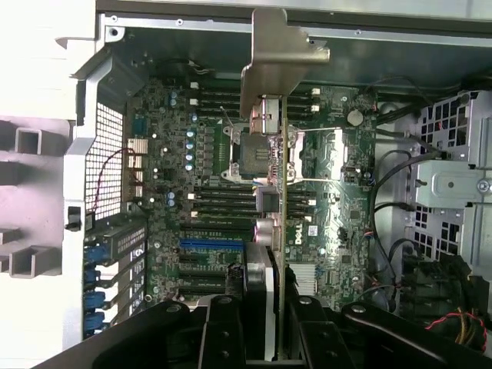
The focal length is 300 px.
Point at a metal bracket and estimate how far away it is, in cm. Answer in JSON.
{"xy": [448, 184], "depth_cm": 30.5}
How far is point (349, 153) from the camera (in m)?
0.380
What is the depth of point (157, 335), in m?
0.090
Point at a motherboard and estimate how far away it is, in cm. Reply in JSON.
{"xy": [198, 163], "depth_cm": 37.9}
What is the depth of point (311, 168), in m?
0.381
